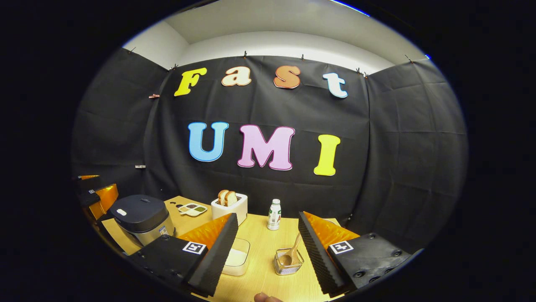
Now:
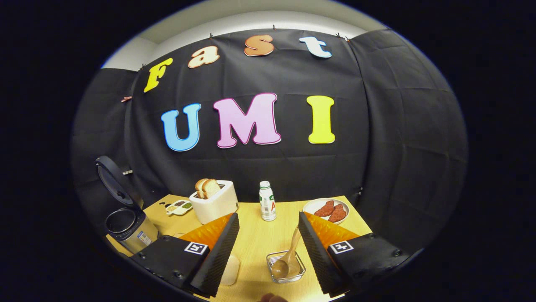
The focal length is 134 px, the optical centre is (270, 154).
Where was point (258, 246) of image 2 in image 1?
[263, 248]
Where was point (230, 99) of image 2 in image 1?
[255, 126]
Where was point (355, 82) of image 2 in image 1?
[362, 123]
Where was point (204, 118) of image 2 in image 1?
[229, 138]
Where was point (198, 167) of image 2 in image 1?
[214, 177]
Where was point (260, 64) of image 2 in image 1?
[285, 97]
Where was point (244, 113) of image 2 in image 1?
[266, 141]
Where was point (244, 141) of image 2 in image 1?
[261, 164]
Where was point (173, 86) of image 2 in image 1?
[205, 99]
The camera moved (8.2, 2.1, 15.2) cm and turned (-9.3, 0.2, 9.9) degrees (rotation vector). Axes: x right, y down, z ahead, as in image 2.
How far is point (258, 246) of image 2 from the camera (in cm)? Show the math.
Match in image 1: (263, 248)
Lens distortion: too large to triangulate
Estimated depth ≈ 35.7 cm
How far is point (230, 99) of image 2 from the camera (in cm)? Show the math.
Match in image 1: (255, 126)
Lens distortion: too large to triangulate
Estimated depth ≈ 67.9 cm
